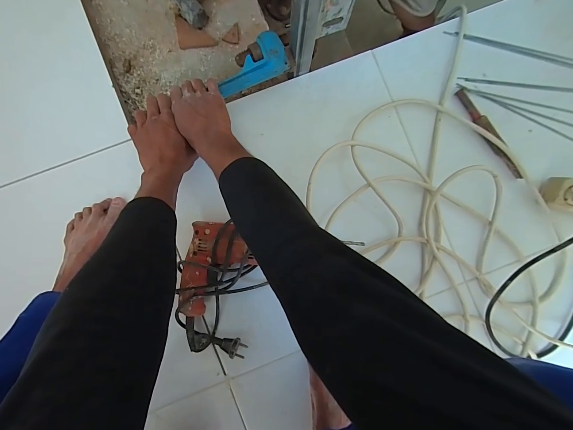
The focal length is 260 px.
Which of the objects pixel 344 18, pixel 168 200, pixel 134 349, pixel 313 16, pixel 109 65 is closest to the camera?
pixel 134 349

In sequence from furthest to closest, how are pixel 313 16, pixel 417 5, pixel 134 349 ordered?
pixel 417 5 > pixel 313 16 > pixel 134 349

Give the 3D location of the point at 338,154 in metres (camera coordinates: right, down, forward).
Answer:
(0.106, -0.124, 0.535)

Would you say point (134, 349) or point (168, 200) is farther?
point (168, 200)

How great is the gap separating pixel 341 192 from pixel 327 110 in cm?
16.5

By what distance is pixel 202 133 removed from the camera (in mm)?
377

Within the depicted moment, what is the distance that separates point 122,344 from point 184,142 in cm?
30.4

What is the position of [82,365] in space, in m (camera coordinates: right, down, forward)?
(-0.144, 0.107, 0.184)

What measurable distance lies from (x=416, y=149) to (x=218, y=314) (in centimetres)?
51.4

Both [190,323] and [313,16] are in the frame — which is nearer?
[313,16]

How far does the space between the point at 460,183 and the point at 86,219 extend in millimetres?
766

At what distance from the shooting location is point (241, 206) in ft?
0.945

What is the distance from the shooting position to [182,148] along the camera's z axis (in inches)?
16.20

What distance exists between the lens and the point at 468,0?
1155mm

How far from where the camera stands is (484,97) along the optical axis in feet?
1.720

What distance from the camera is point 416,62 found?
52.6cm

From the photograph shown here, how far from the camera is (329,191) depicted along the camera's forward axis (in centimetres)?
54.2

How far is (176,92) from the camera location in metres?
0.436

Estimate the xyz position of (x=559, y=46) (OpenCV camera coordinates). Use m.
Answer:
(0.600, -0.370, 0.573)

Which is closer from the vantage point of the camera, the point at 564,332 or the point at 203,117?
the point at 203,117

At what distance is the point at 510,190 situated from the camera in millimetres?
524

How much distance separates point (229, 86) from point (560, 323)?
0.778 meters

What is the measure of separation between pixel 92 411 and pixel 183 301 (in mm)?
287
